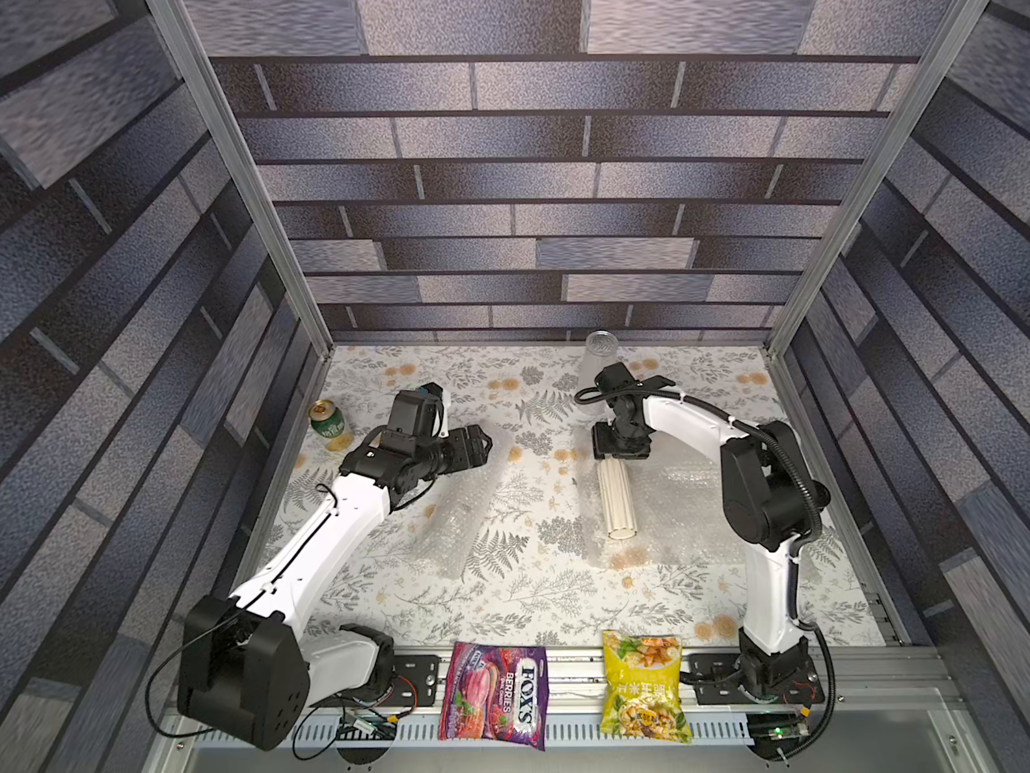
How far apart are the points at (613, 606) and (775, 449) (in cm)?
42.3
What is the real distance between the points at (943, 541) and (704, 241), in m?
0.70
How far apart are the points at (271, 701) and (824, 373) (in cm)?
117.0
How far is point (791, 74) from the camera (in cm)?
80.5
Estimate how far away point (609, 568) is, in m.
0.87
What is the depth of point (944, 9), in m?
0.73
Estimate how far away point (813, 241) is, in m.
1.05
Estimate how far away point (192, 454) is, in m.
0.79
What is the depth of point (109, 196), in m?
0.62
